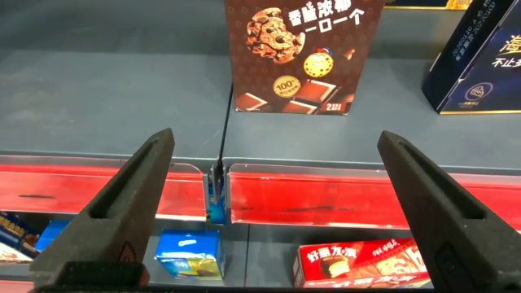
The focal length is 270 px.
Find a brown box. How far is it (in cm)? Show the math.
Pixel: (301, 40)
Endpoints: (231, 56), (366, 56)
Size in pixels = 366 − 231 = 135 px
Real size ≈ 9.2 cm
Depth = focal length × real size ÷ size in pixels = 270 × 9.2 ÷ 135 = 18.4 cm
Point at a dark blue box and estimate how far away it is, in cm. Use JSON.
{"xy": [470, 85], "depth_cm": 19.6}
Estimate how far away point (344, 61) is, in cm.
18.3
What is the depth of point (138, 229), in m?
0.08
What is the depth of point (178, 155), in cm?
19.0
